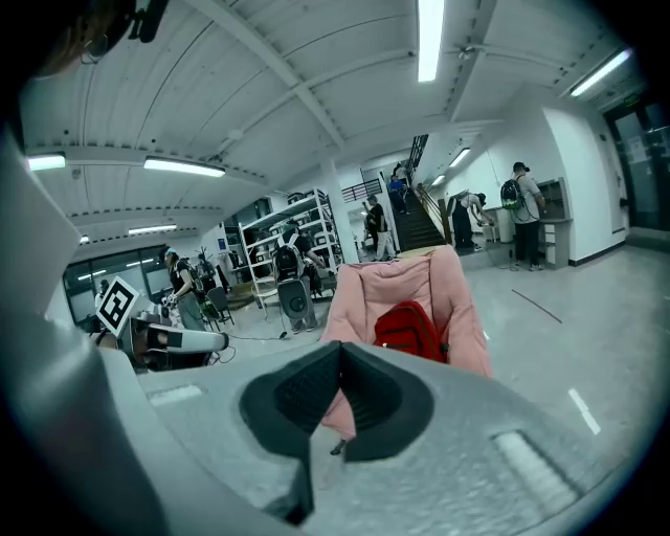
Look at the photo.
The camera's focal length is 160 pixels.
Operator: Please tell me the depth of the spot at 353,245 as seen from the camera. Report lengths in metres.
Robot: 2.943 m
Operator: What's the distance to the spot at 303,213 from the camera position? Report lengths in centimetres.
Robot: 285.1 cm
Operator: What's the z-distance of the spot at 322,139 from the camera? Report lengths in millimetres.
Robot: 2412 mm
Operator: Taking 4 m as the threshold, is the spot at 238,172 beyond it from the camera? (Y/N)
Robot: N
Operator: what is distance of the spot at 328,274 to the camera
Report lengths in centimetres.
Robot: 249.4 cm
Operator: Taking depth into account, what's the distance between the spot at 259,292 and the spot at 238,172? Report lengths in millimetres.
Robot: 2471 mm
